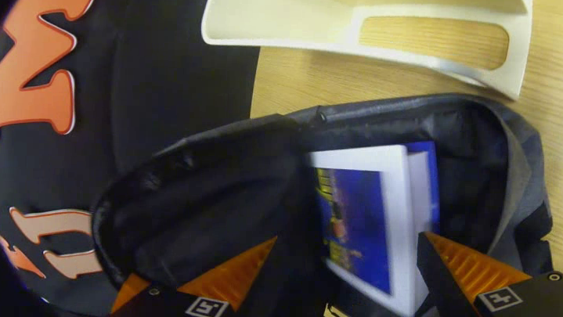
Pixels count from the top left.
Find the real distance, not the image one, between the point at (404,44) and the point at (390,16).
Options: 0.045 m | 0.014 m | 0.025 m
0.045 m
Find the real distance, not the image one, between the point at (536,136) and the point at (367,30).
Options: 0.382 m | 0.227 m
0.227 m
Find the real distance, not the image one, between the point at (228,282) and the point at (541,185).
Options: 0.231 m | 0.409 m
0.231 m
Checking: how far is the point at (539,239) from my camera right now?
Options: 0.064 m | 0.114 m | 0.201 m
0.114 m
